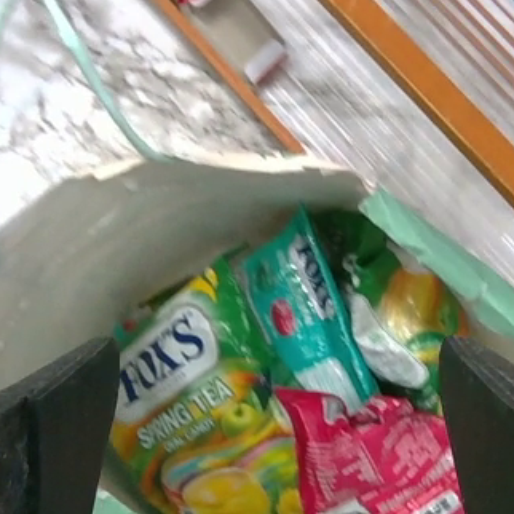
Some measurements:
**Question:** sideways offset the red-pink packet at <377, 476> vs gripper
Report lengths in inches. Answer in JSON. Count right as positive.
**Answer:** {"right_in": 1.4}

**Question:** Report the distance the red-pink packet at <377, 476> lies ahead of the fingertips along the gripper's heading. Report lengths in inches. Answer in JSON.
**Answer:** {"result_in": 0.7}

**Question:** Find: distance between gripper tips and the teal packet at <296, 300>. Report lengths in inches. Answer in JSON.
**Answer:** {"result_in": 6.3}

